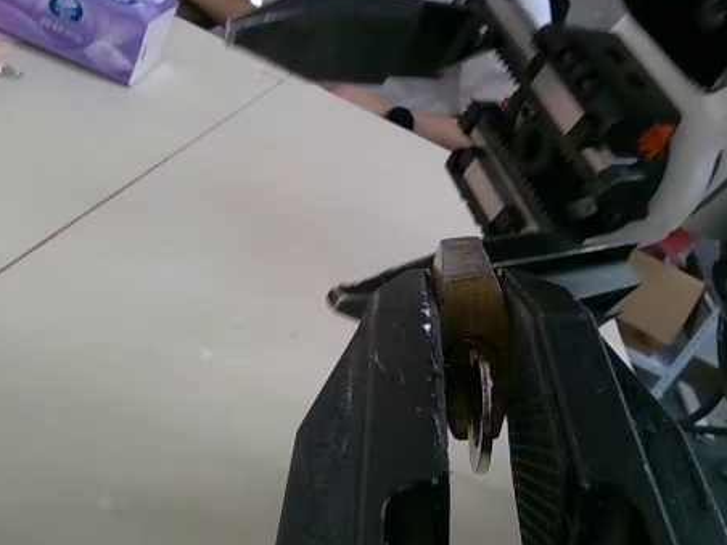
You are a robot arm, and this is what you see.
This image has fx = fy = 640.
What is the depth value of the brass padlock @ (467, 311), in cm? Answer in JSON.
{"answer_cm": 9.1}
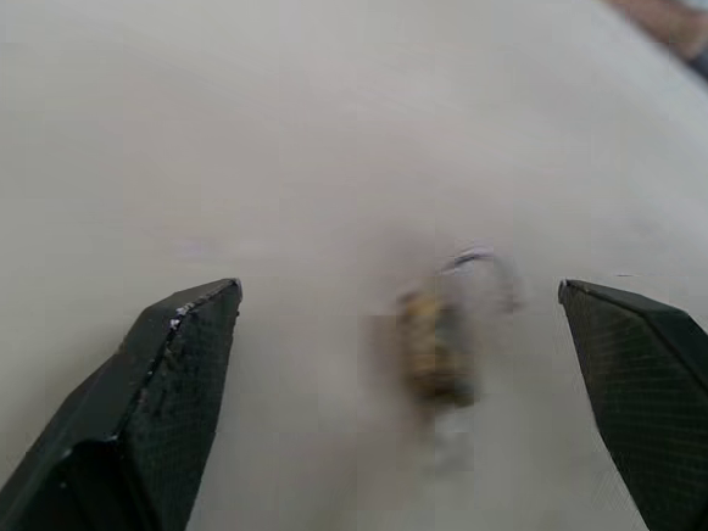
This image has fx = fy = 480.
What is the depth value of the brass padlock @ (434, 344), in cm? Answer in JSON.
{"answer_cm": 11.4}
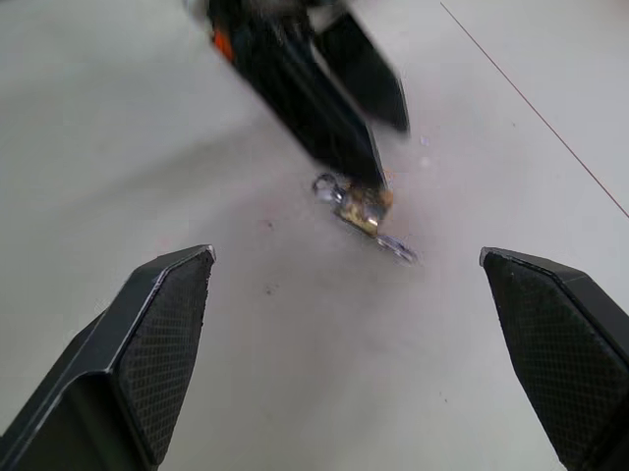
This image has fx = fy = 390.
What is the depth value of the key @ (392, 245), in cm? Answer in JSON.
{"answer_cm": 19.3}
